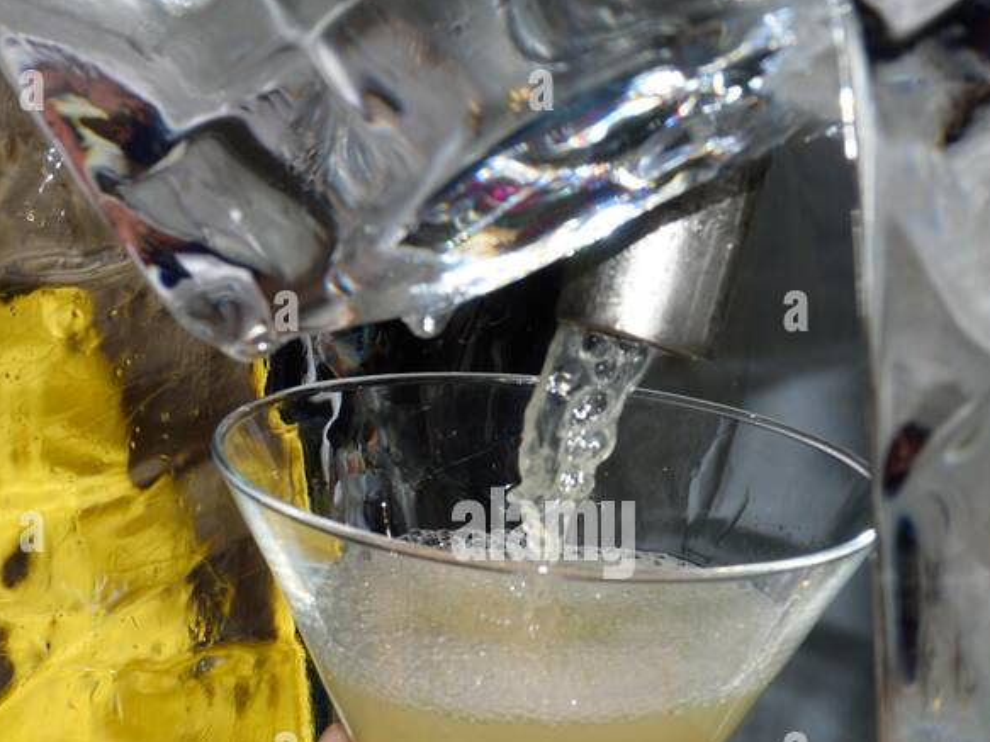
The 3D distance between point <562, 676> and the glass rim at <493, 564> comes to 2.8 centimeters.
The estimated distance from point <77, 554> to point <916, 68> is 22.6 centimeters.
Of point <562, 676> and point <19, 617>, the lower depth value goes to point <562, 676>.
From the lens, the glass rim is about 50.7 centimeters away.
